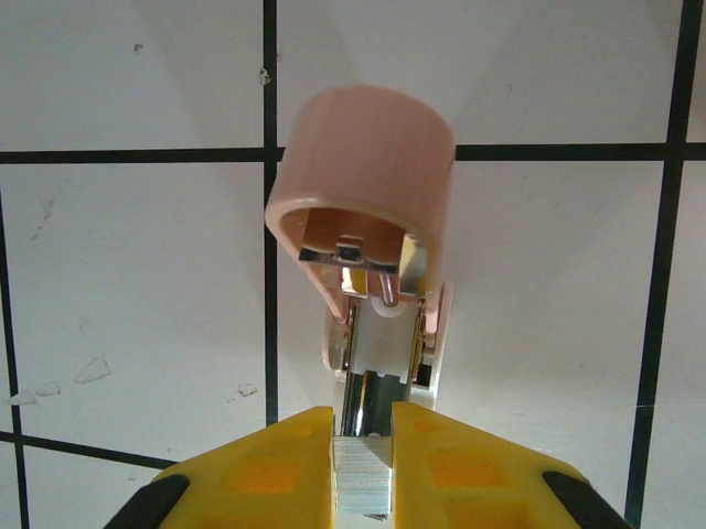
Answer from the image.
Operator: How far do you reckon the stapler located at x=363, y=186 is from point x=157, y=389? [inches]
Robot: 4.8 in.
Operator: Now determine: point x=488, y=443 or the stapler located at x=363, y=186, which is farther from the camera?
Robot: Point x=488, y=443.
Operator: How far is it from point x=597, y=371 over to point x=307, y=403? [inches]
Robot: 3.1 in.
Operator: how far away is point x=498, y=212 from the staples located at x=363, y=476
[inches]
Robot: 2.8 in.
Operator: Not the pixel distance, the real one: how far is point x=488, y=443 from point x=649, y=272? [inches]
Robot: 2.5 in.
